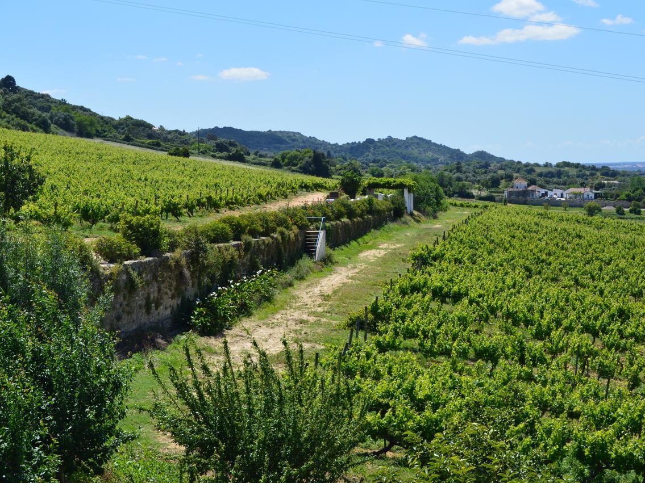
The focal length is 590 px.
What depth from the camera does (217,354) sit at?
15.3 m

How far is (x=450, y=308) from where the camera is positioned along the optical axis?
66.4ft

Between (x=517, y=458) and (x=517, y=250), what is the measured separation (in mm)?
24423

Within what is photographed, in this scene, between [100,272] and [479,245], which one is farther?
[479,245]

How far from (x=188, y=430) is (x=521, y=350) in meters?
10.6

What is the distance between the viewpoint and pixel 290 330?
17.5 meters

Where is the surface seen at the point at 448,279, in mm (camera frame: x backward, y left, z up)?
(-22411, -4769, -1441)

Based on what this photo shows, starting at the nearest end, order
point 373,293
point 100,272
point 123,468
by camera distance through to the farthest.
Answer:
point 123,468 → point 100,272 → point 373,293

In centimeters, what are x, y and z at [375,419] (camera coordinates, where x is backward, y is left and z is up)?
(-1040, -93, -313)

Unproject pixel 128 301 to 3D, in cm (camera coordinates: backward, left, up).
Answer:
(-1512, 502, -154)

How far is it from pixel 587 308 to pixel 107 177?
22.1m

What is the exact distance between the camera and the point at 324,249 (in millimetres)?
27806

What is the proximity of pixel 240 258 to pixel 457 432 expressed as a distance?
14812 mm

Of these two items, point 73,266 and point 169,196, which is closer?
point 73,266

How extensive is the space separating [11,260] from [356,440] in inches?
245

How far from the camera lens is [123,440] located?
7929mm

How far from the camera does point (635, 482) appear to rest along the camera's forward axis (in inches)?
376

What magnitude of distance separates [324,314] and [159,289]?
5496 mm

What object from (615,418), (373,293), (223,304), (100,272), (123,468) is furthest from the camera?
(373,293)

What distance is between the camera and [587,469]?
9.73 metres

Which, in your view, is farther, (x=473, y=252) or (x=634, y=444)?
(x=473, y=252)

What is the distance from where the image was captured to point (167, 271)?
17027 mm

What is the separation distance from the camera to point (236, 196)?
29.8 meters
